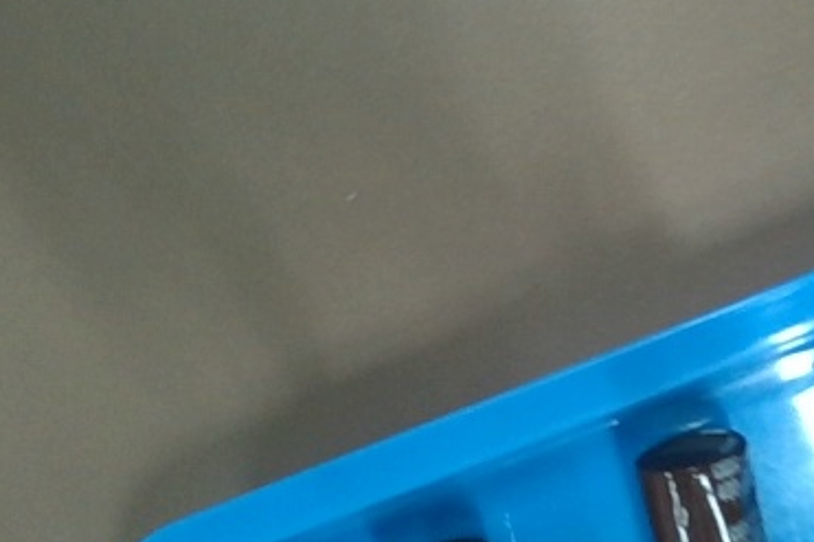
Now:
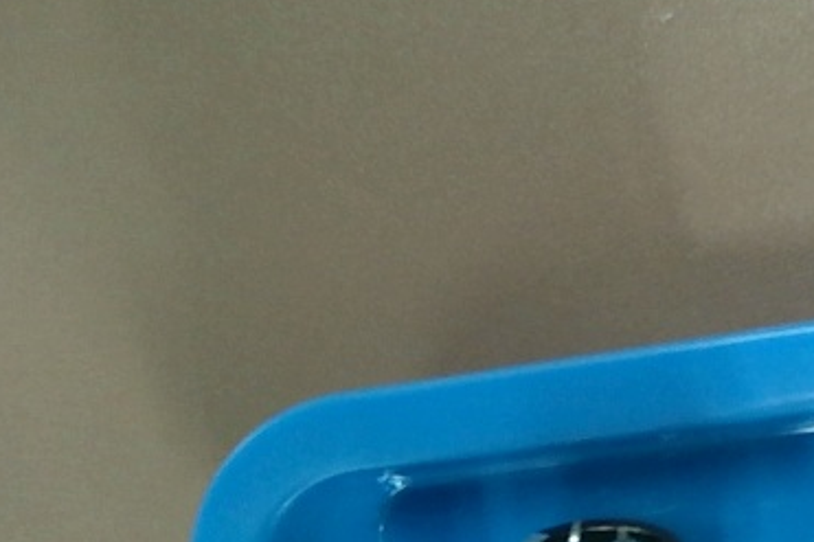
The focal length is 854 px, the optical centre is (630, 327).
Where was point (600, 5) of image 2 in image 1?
[302, 195]
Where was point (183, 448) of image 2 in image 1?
out of view
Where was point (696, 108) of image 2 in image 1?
[390, 254]
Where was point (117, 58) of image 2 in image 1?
out of view
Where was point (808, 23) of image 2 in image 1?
[452, 180]
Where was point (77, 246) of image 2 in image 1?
out of view
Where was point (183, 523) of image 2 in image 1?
out of view
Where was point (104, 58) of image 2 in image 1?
out of view
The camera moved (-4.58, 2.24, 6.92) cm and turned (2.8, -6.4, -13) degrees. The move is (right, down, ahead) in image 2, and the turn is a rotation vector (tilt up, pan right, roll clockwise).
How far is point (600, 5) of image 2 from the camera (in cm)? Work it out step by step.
Same point in image 1: (302, 195)
Lens distortion: small
With the camera's turn undone = (302, 195) rotated by (-2.8, 6.4, 13) degrees = (440, 184)
Disparity in y = 184 - 5 = 179 px
Pixels from centre = 184 - 327 = -143 px
Depth = (focal length * move down - pixels from centre * move ahead) / disparity = (854 * 2.24 - (-143) * 6.92) / 179 = (1912.96 - (-989.56)) / 179 = 2902.52 / 179 = 16.2 cm
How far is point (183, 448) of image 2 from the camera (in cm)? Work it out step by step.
Same point in image 1: out of view, so can't triangulate
Estimated depth ≈ 18.2 cm
